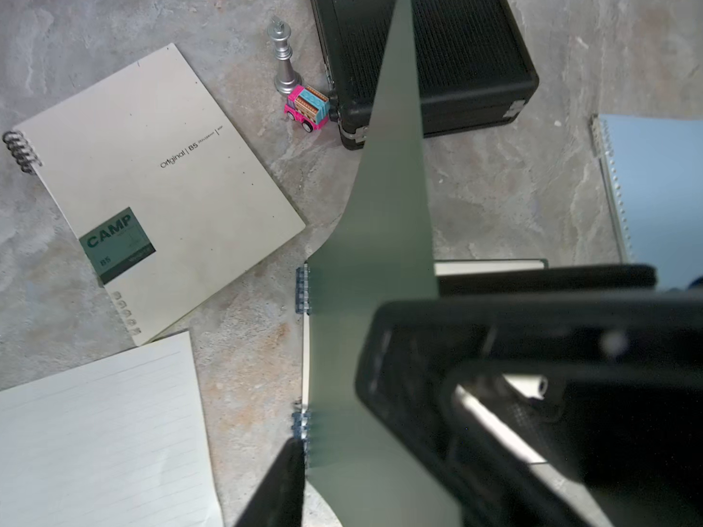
The lateral and vertical move bringing the gripper in line with the lined page @ (97, 457) is 22.8 cm to the left and 17.3 cm down.
The camera sees the lined page @ (97, 457) at a depth of 27.5 cm.
The left-right offset of the pink toy car with respect to the end effector is 5.8 cm to the left.
Relative to my fingers, the beige notebook @ (176, 209) is on my left.
Relative to where the jaws point in the wrist view, the pink toy car is 7.4 cm up.
